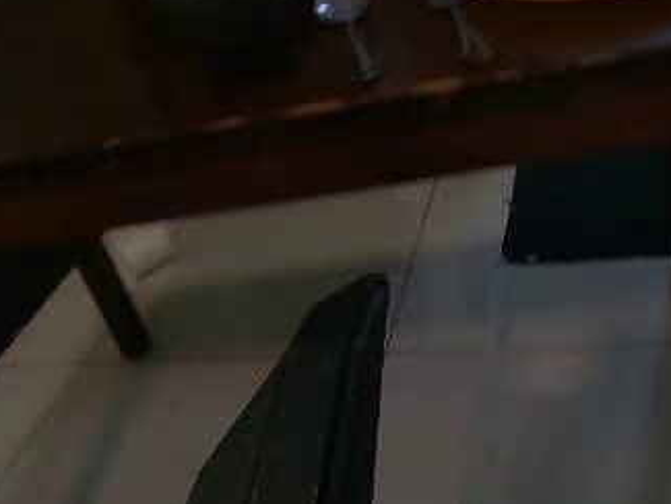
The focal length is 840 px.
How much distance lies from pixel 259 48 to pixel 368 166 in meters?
0.12

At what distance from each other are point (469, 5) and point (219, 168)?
0.681 feet

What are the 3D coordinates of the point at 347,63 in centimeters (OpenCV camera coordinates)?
(0.9, -12.3, 53.6)

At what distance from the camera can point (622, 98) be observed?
1.525 ft

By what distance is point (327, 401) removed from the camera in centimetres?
8.3

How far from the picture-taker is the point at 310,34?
596 mm

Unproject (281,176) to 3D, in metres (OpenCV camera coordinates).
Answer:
(-0.032, -0.048, 0.531)

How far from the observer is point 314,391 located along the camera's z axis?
0.09 metres

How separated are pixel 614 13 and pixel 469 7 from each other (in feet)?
0.35

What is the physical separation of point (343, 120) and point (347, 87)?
22 millimetres

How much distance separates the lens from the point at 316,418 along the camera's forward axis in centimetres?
8.1

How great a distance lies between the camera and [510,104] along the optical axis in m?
0.48

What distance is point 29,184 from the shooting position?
559mm

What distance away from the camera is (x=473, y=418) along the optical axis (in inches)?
43.84

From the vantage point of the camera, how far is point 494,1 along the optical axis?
565mm

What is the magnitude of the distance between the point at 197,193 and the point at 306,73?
0.341 feet

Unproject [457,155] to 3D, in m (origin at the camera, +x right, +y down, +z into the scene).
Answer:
(0.075, -0.059, 0.505)

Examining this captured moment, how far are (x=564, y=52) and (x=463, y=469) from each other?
709 millimetres
